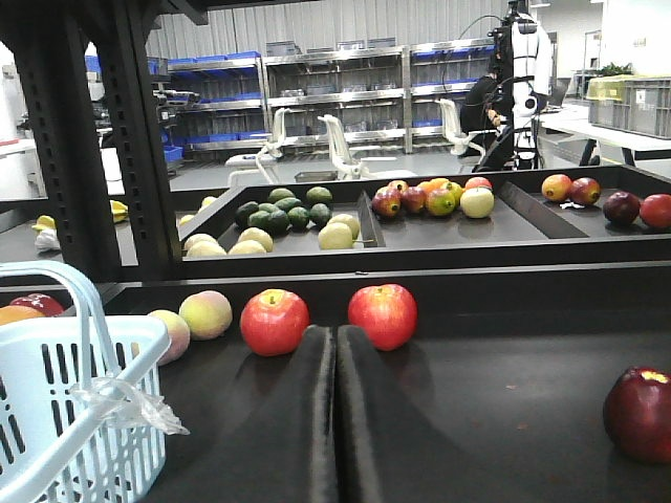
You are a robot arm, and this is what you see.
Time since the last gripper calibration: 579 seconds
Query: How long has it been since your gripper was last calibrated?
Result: 579 seconds
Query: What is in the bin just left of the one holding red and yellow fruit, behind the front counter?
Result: Green and pale yellow produce is in that bin.
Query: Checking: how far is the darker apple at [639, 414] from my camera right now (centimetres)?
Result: approximately 47.1 centimeters
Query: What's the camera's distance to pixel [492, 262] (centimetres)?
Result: approximately 91.5 centimeters
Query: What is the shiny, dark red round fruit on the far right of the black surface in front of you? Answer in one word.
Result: Apple
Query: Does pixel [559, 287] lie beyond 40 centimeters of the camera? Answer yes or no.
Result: yes
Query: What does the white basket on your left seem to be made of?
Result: Plastic
